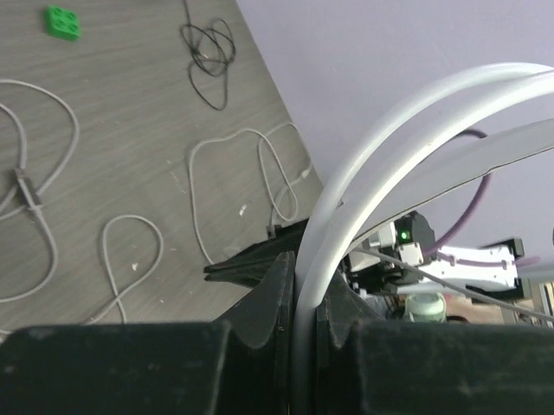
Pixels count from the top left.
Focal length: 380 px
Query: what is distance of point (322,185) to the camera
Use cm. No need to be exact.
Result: 94 cm.
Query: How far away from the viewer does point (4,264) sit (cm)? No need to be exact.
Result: 42 cm.
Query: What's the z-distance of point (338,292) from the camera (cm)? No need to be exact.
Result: 9 cm.
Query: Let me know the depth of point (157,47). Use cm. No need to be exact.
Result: 63 cm.
